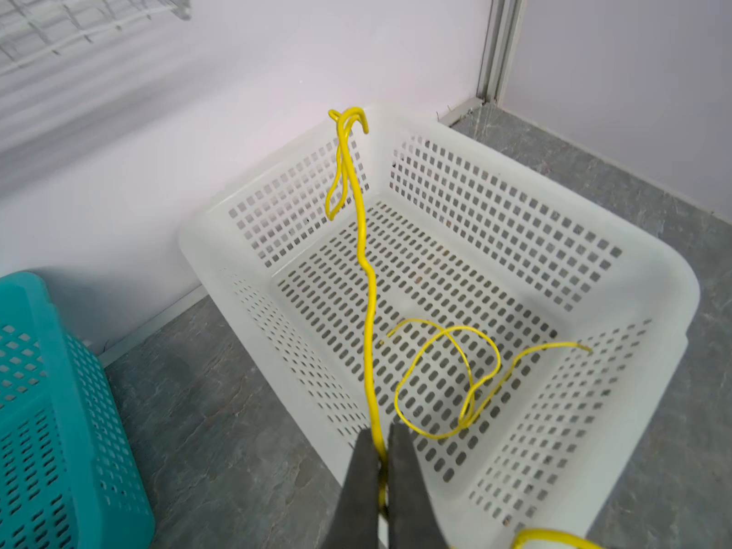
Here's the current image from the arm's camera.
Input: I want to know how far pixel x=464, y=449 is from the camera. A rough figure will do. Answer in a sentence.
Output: Relative to the camera, pixel x=464, y=449 sits at a depth of 255 mm.
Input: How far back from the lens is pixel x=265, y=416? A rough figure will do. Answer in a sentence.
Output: From where the picture was taken, pixel x=265, y=416 is about 297 mm away.
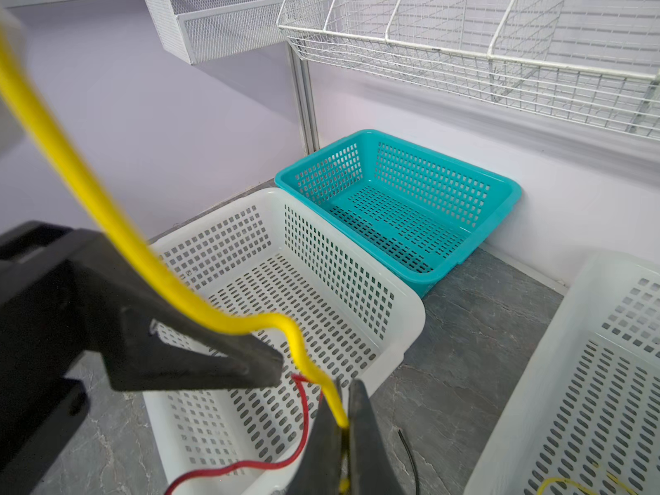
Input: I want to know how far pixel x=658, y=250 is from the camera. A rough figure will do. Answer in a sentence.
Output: Relative to the camera, pixel x=658, y=250 sits at a depth of 322 mm.
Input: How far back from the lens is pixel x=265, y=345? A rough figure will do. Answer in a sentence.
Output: From where the picture was taken, pixel x=265, y=345 is about 109 mm away.
